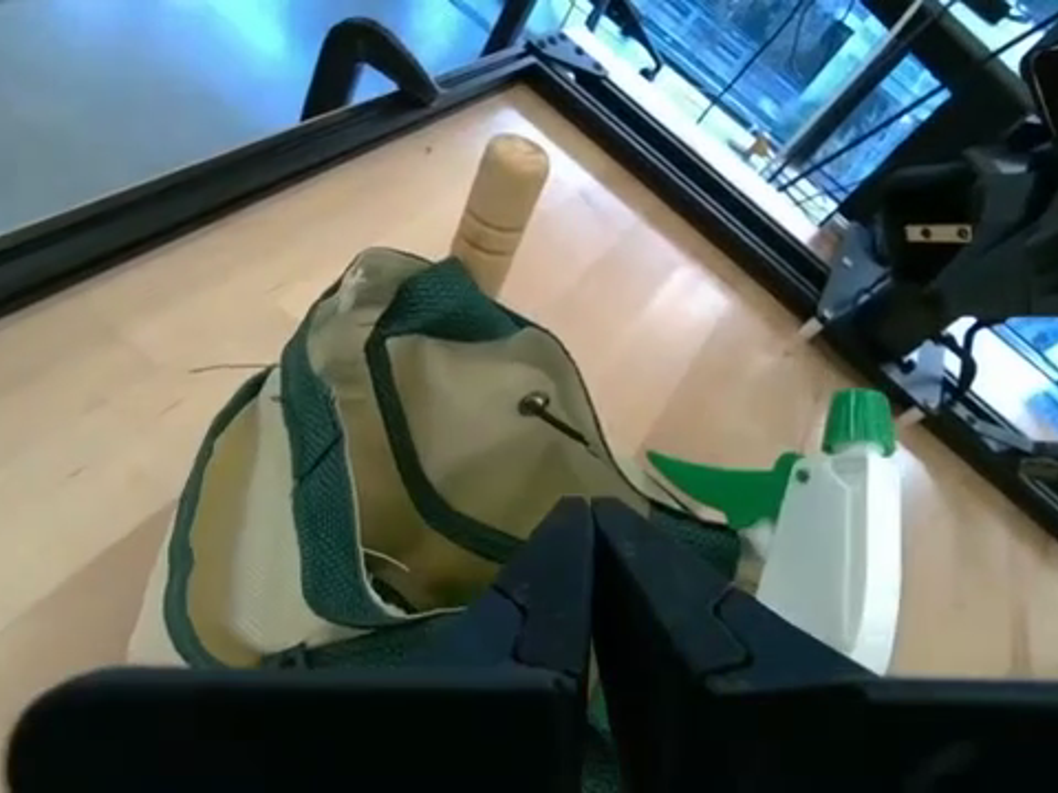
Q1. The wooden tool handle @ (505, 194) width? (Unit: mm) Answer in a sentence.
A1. The wooden tool handle @ (505, 194) has a width of 17 millimeters.

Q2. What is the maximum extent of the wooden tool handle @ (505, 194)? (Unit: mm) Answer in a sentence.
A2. The object referred to as the wooden tool handle @ (505, 194) is roughly 39 millimeters long.

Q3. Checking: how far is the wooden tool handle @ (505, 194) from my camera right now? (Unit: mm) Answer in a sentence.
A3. Along the camera's viewing axis, the wooden tool handle @ (505, 194) is 189 millimeters out.

